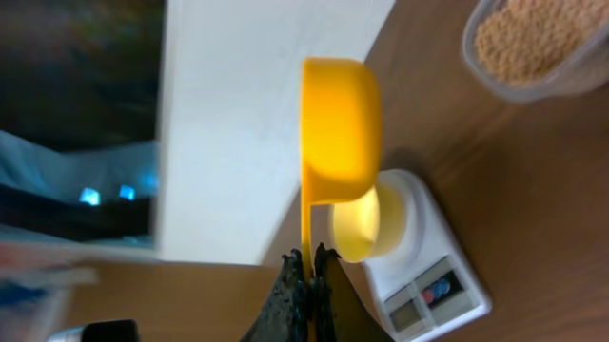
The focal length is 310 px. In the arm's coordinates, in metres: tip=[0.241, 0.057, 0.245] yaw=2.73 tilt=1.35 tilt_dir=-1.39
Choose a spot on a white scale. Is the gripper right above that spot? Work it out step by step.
White scale: pixel (430, 295)
Going straight down, the gripper lands: right of the picture
Gap right in the picture ≈ -0.200 m
Gap up in the picture ≈ 0.031 m
Picture right, in the arm's axes = (cos(yaw), sin(yaw)) = (cos(2.73), sin(2.73)) = (-0.916, 0.400)
Picture up, in the arm's axes = (-sin(yaw), cos(yaw)) = (-0.400, -0.916)
Move = gap right × picture right + gap up × picture up = -0.200 × (-0.916, 0.400) + 0.031 × (-0.400, -0.916) = (0.171, -0.108) m
Goal = tip + move = (0.241, 0.057) + (0.171, -0.108) = (0.412, -0.051) m
Length of the move = √(0.171² + (-0.108)²) = 0.202 m
Lined up (within 0.02 m)? 0.202 ≥ 0.02, so no
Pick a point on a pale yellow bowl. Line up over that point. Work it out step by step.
Pale yellow bowl: pixel (366, 218)
Going straight down, the gripper lands: right of the picture
Gap right in the picture ≈ -0.268 m
Gap up in the picture ≈ 0.142 m
Picture right, in the arm's axes = (cos(yaw), sin(yaw)) = (cos(2.73), sin(2.73)) = (-0.916, 0.400)
Picture up, in the arm's axes = (-sin(yaw), cos(yaw)) = (-0.400, -0.916)
Move = gap right × picture right + gap up × picture up = -0.268 × (-0.916, 0.400) + 0.142 × (-0.400, -0.916) = (0.189, -0.237) m
Goal = tip + move = (0.241, 0.057) + (0.189, -0.237) = (0.430, -0.180) m
Length of the move = √(0.189² + (-0.237)²) = 0.303 m
Already lined up (within 0.02 m)? 0.303 ≥ 0.02, so no
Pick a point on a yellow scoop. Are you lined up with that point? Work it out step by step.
Yellow scoop: pixel (339, 101)
Going straight down, the gripper lands: right of the picture
Gap right in the picture ≈ 0.028 m (measured parallel to the ground, though from here the point appears left of the landing spot)
Gap up in the picture ≈ 0.051 m
Picture right, in the arm's axes = (cos(yaw), sin(yaw)) = (cos(2.73), sin(2.73)) = (-0.916, 0.400)
Picture up, in the arm's axes = (-sin(yaw), cos(yaw)) = (-0.400, -0.916)
Move = gap right × picture right + gap up × picture up = 0.028 × (-0.916, 0.400) + 0.051 × (-0.400, -0.916) = (-0.046, -0.036) m
Goal = tip + move = (0.241, 0.057) + (-0.046, -0.036) = (0.195, 0.021) m
Length of the move = √((-0.046)² + (-0.036)²) = 0.058 m
Lined up (within 0.02 m)? 0.058 ≥ 0.02, so no
